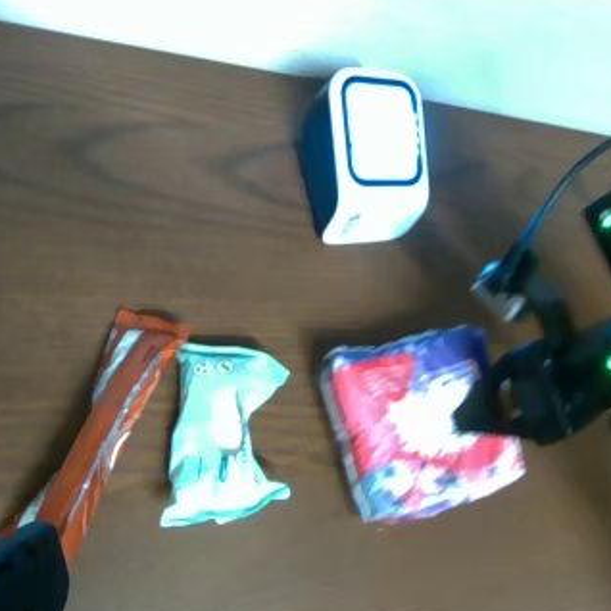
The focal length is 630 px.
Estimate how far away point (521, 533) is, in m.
0.544
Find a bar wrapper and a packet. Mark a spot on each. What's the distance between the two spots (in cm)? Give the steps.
Bar wrapper: pixel (425, 467), depth: about 44.2 cm
Packet: pixel (233, 377), depth: about 41.9 cm
Offset in the image plane: about 14.6 cm
Depth offset = 44.2 - 41.9 = 2.3 cm
Straight-line distance = sqrt(offset in the image plane^2 + depth offset^2) = sqrt(14.6^2 + 2.3^2) = 14.8 cm
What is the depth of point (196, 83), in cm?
51.7
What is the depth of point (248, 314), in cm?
48.0
